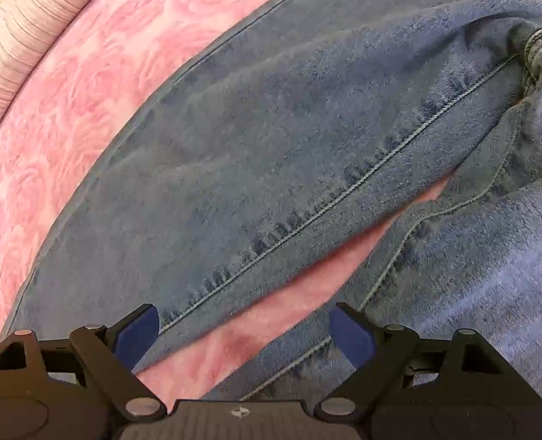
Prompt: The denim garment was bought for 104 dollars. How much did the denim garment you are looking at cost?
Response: The denim garment cost 104 dollars.

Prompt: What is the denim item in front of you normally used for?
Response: It is normally worn as clothing.

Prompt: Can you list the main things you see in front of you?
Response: Blue denim garment, pink patterned fabric, gripper fingers

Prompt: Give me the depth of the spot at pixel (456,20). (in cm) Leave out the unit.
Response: 14.8

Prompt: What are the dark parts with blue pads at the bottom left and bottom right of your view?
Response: Your gripper's fingers

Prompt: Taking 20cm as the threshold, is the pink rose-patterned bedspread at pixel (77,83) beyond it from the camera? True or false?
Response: True

